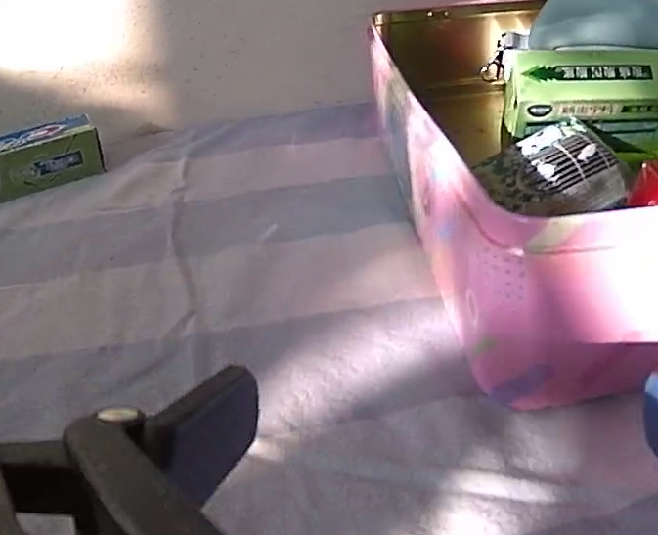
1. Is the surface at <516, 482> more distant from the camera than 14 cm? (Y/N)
Y
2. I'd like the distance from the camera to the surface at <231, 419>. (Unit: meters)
The camera is 0.128 m from the surface at <231, 419>.
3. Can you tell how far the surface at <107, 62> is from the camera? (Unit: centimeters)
The depth is 47.6 cm.
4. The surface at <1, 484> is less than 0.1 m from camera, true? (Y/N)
Y
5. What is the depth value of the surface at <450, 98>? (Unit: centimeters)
I'd estimate 48.7 cm.
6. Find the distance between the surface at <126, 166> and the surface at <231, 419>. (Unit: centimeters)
roughly 35.3 cm
